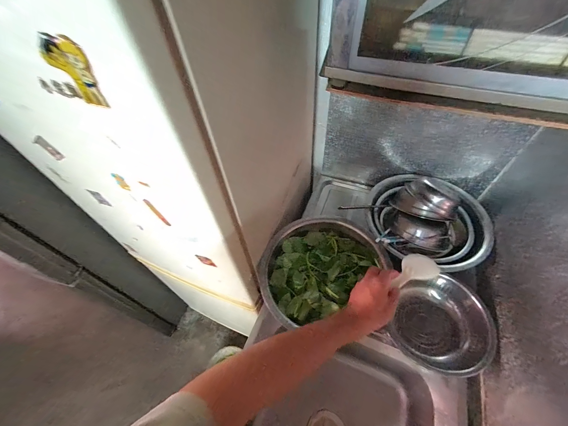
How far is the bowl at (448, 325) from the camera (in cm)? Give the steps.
Endpoints: (387, 328), (496, 328)
Real size ≈ 25.9 cm
Size in pixels = 496 − 387 = 109 px
Focal length ≈ 250 px
Distance from the camera = focal length × real size ÷ size in pixels = 250 × 25.9 ÷ 109 = 59.4 cm
